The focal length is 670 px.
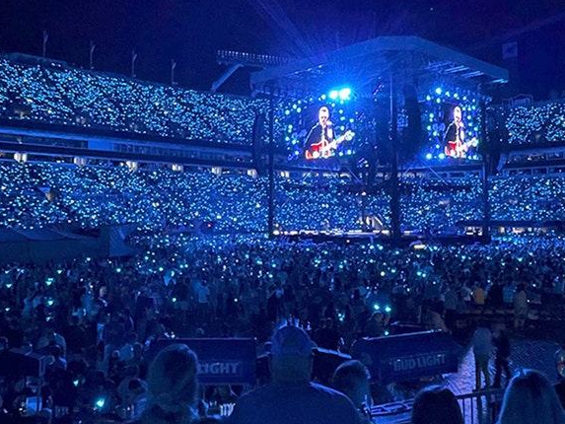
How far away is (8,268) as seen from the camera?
22282 mm

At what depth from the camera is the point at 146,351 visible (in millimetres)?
9682

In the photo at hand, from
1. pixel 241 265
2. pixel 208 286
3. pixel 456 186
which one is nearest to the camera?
pixel 208 286

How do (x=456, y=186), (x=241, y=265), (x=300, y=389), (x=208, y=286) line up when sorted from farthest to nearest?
(x=456, y=186), (x=241, y=265), (x=208, y=286), (x=300, y=389)

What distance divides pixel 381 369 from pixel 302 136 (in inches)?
1284

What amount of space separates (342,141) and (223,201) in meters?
20.5

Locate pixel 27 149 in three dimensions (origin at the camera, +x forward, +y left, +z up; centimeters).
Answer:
(5116, 1975, 486)

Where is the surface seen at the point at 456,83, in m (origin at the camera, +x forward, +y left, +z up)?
(42.03, -10.86, 8.10)

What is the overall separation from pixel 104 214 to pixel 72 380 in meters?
39.9

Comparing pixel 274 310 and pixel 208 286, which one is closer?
pixel 274 310

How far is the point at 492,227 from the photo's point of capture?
57873 millimetres

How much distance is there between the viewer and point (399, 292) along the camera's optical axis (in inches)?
654

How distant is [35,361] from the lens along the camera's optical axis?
312 inches

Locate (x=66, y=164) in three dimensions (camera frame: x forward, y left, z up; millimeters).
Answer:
(52918, 17231, 3834)

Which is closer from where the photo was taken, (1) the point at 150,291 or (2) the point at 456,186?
(1) the point at 150,291

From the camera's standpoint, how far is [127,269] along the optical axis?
69.4 feet

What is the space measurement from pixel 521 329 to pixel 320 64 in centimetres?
2663

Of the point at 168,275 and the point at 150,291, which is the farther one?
the point at 168,275

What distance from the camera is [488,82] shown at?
4292 centimetres

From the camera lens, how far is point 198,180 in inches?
2304

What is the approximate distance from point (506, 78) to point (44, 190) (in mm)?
32009

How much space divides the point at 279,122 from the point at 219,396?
109 feet

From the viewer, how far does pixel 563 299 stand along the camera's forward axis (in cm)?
1620
